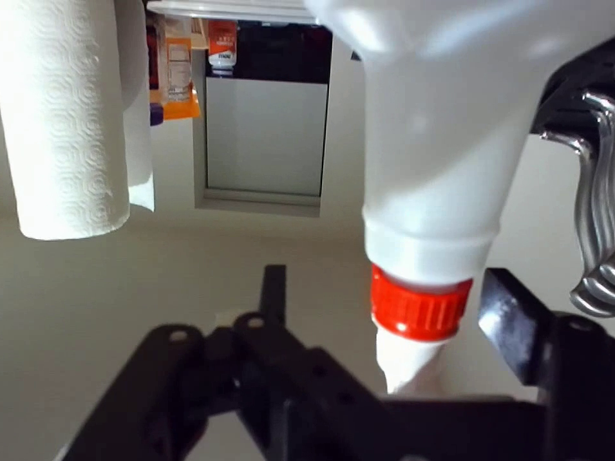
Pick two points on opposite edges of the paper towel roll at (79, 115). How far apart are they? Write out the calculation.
True size ≈ 17.8 cm
Edges: (2, 121), (147, 111)
Size in the image = √((147 - 2)² + (121 - 111)²) = 145 px
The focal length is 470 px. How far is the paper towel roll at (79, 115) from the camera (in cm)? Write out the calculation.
Depth = focal length · true size / size in the image = 470 · 17.8 / 145 = 57.7 cm
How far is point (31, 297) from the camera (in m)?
3.587
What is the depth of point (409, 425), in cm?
8.5
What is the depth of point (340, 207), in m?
4.622
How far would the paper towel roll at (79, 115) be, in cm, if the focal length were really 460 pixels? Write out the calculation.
Depth = focal length · true size / size in the image = 460 · 17.8 / 145 = 56.5 cm
